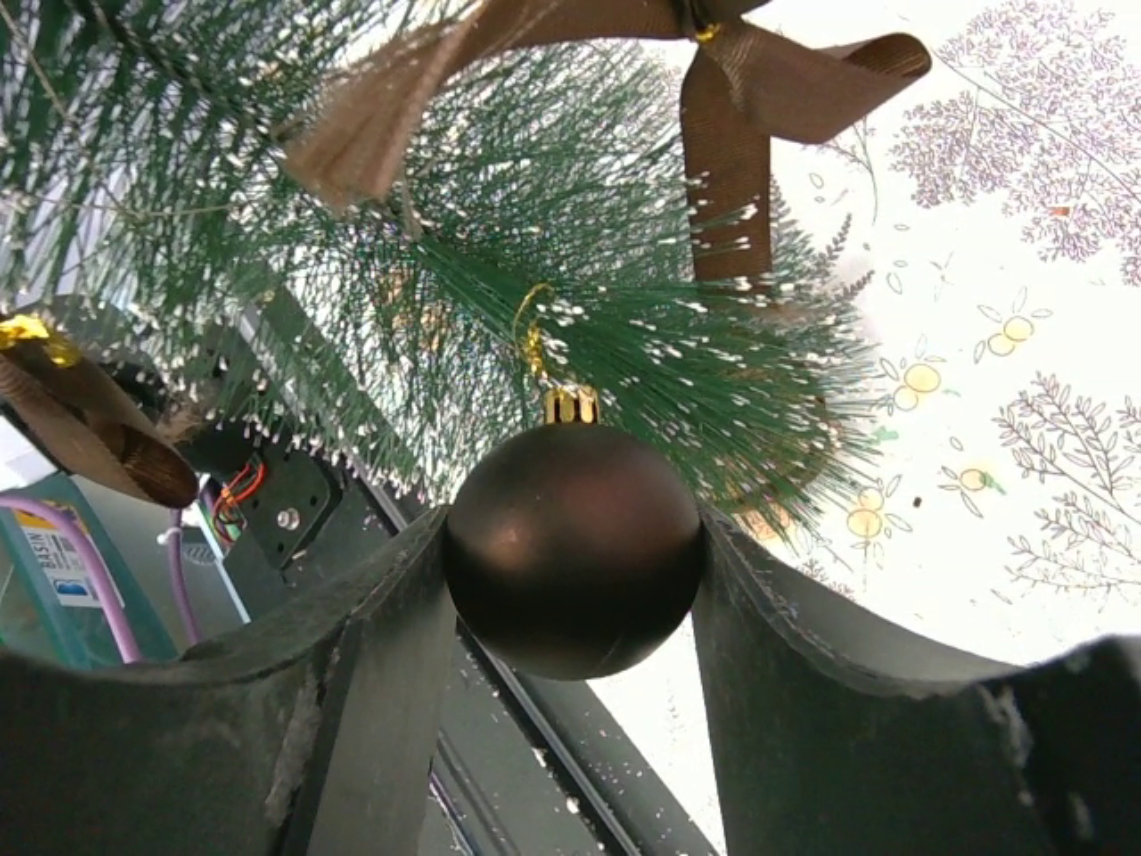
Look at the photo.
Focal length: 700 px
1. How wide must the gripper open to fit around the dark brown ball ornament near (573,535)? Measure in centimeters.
roughly 4.7 cm
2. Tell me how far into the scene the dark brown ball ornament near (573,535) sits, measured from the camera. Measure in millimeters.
Depth: 118 mm.
